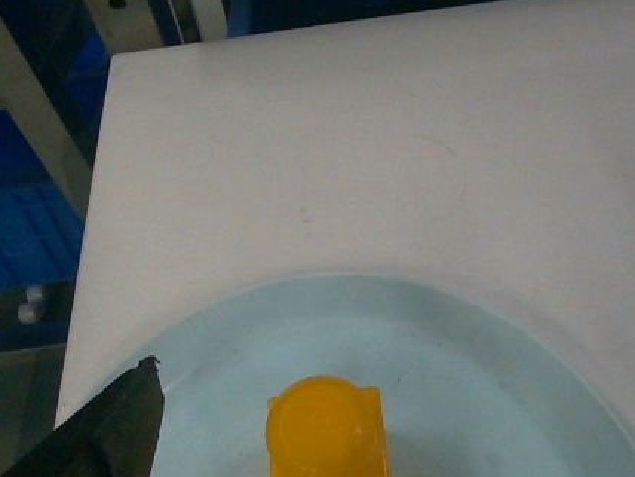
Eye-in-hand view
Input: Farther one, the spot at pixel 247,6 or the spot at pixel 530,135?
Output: The spot at pixel 247,6.
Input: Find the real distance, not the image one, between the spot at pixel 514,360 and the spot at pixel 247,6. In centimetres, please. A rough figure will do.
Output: About 38 centimeters.
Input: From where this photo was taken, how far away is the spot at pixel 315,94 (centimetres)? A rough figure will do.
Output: About 31 centimeters.
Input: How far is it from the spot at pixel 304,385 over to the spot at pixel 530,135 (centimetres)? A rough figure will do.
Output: About 19 centimeters.
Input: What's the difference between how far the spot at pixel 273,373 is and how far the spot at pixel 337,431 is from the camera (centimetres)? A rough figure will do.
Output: About 7 centimeters.
